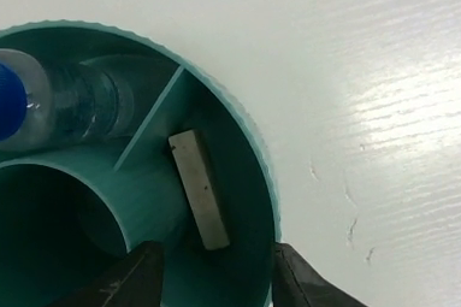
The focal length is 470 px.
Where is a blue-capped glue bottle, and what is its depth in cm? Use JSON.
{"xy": [11, 101], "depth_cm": 13.2}
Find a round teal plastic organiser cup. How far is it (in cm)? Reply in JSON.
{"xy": [214, 289], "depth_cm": 20.1}
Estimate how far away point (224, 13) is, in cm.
24.2
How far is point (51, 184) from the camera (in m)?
0.204
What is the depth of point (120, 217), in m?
0.144
